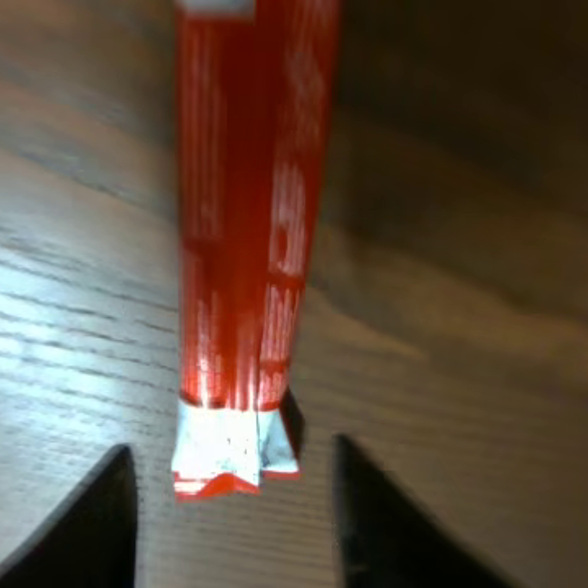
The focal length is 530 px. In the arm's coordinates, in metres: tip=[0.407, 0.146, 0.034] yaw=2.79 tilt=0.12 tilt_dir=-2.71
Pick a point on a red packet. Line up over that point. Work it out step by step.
Red packet: at (257, 43)
Where the gripper would land: (211, 404)
Offset right in the picture ≈ 0.009 m
Offset up in the picture ≈ 0.076 m
Picture right, in the arm's axes = (cos(yaw), sin(yaw)) = (cos(2.79), sin(2.79)) = (-0.939, 0.344)
Picture up, in the arm's axes = (-sin(yaw), cos(yaw)) = (-0.344, -0.939)
Move = offset right × picture right + offset up × picture up = 0.009 × (-0.939, 0.344) + 0.076 × (-0.344, -0.939) = (-0.035, -0.068) m
Goal = tip + move = (0.407, 0.146) + (-0.035, -0.068) = (0.372, 0.078) m
Length of the move = √((-0.035)² + (-0.068)²) = 0.076 m
Lined up before the move (within 0.02 m)? 0.076 ≥ 0.02, so no
